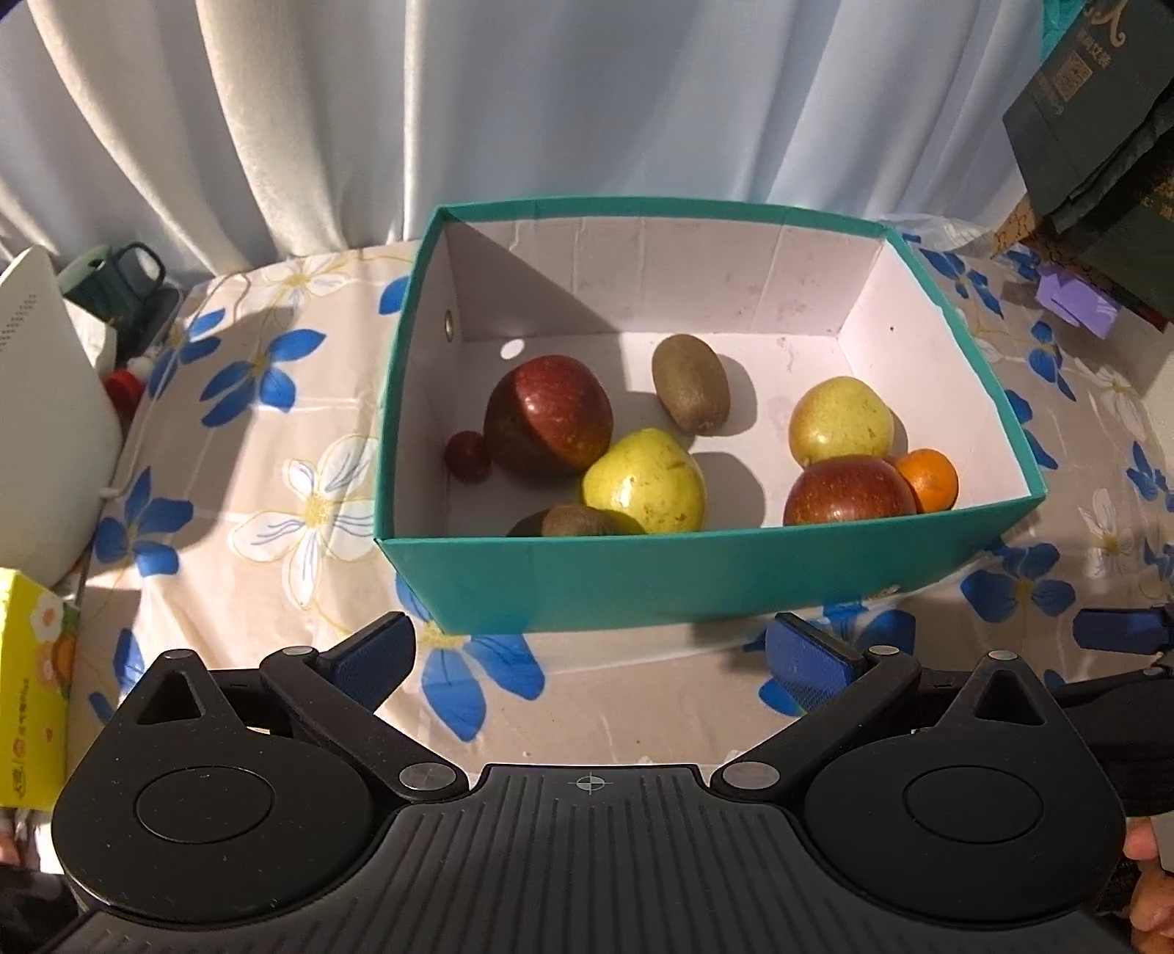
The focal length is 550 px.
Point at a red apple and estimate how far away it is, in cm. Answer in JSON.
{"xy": [548, 415], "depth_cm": 25.3}
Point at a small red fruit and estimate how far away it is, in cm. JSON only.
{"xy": [467, 452], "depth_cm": 28.6}
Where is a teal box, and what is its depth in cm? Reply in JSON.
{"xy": [800, 296], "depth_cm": 34.5}
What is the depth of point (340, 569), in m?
0.272
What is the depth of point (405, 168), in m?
0.361
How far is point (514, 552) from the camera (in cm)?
17.3
